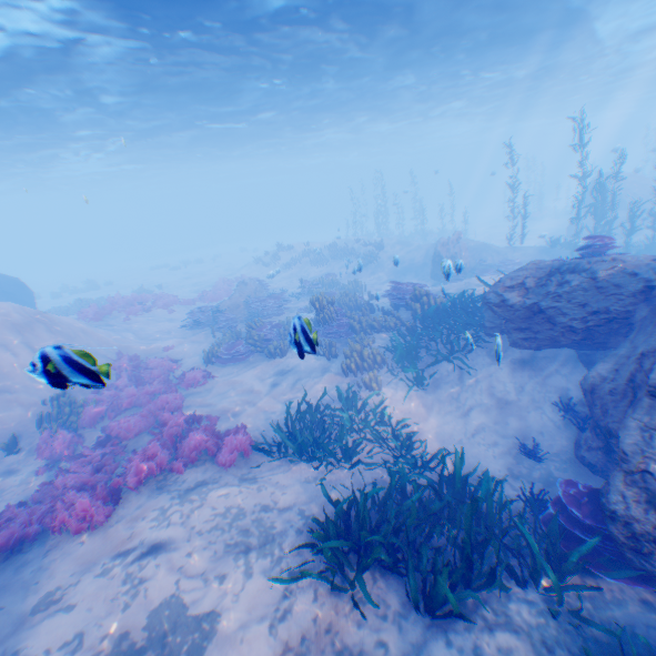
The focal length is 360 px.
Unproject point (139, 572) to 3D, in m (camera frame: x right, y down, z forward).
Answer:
(-3.01, 3.88, 5.64)

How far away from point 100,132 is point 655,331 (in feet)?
111

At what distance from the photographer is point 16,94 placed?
56.7ft

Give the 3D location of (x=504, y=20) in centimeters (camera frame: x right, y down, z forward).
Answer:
(852, -1489, 1717)

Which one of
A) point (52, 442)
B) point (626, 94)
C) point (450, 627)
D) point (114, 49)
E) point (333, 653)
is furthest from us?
point (626, 94)

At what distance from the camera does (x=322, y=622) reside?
16.0ft

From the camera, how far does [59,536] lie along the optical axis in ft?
21.3

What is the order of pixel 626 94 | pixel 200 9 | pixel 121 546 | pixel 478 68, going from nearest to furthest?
pixel 121 546 → pixel 200 9 → pixel 478 68 → pixel 626 94

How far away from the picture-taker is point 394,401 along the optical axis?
10346mm

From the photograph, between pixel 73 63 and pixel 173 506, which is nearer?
pixel 173 506

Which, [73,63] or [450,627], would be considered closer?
[450,627]

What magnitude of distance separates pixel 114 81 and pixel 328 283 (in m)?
15.4

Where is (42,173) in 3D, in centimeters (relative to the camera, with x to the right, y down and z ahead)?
(-3257, -1760, 3930)

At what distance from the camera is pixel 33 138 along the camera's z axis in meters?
25.1

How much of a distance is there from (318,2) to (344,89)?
1208 cm

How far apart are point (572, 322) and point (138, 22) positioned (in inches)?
678

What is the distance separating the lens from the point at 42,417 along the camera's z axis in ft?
34.1

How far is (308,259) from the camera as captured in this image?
31327 mm

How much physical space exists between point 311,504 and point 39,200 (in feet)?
278

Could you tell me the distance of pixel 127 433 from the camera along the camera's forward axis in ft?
33.1

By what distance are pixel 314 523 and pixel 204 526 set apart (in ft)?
6.49

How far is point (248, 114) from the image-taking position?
2726 cm

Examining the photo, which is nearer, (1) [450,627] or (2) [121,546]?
(1) [450,627]
